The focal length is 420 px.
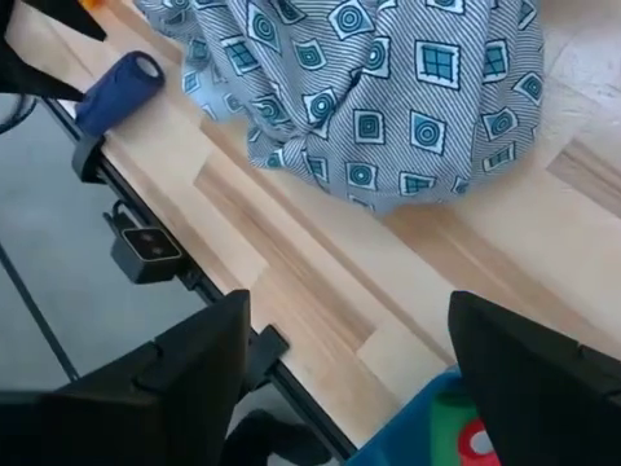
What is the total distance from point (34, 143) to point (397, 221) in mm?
2291

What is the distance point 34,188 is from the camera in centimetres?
203.8

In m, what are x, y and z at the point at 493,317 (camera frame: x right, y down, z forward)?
(0.038, 0.018, 0.087)

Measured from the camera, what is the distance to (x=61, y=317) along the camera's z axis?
190.6 cm

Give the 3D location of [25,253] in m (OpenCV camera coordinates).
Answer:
(-1.417, 0.100, 2.069)

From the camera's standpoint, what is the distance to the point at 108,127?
43.0cm

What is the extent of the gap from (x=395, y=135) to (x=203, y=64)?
181mm

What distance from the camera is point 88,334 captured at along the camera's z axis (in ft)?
5.932

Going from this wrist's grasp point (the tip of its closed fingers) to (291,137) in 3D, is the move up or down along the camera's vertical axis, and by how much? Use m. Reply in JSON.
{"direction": "up", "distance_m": 0.066}

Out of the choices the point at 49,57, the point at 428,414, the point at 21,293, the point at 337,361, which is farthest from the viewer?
the point at 21,293

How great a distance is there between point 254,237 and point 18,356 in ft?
7.635

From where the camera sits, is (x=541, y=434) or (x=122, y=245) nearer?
(x=541, y=434)

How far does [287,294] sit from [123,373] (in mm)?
275

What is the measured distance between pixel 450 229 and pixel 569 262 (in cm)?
7.0

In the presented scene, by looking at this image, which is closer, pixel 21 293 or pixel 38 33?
pixel 38 33

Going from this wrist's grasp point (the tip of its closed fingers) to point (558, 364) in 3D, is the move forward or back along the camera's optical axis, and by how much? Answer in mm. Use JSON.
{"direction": "back", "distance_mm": 43}

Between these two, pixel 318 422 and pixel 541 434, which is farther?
pixel 318 422

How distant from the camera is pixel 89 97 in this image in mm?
418

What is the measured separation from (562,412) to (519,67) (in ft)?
0.589

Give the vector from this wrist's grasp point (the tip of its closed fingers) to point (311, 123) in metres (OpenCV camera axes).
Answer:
(-0.010, -0.069, 0.084)

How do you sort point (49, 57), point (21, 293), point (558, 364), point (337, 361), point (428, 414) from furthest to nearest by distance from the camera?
point (21, 293) → point (49, 57) → point (337, 361) → point (428, 414) → point (558, 364)

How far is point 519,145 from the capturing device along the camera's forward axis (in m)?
0.212

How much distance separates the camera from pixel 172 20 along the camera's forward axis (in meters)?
0.257

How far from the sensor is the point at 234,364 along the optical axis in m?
0.091

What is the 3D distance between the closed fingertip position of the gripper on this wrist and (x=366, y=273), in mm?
197

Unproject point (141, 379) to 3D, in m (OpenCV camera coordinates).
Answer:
(-0.024, 0.021, 0.060)

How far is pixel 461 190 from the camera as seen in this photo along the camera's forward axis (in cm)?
21.7
